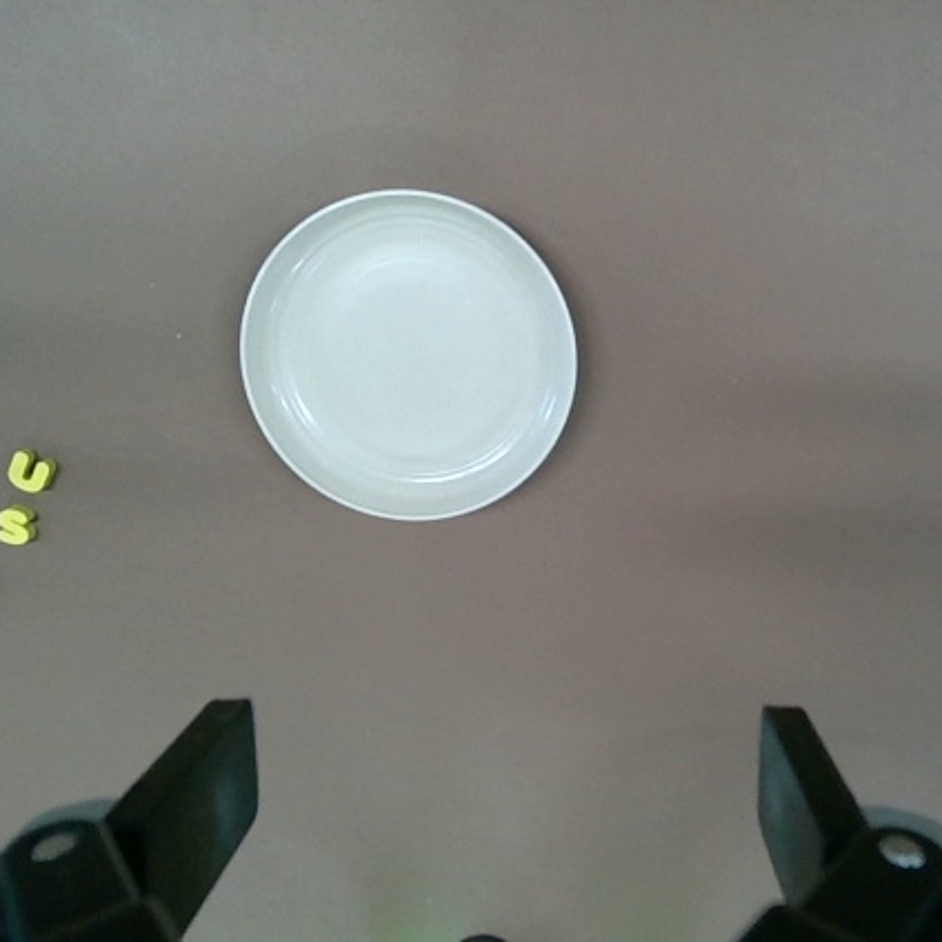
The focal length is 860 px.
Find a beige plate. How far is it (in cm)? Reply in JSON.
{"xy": [409, 352], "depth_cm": 52.7}
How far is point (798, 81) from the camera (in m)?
0.490
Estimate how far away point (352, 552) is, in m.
0.567
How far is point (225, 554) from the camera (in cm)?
56.8
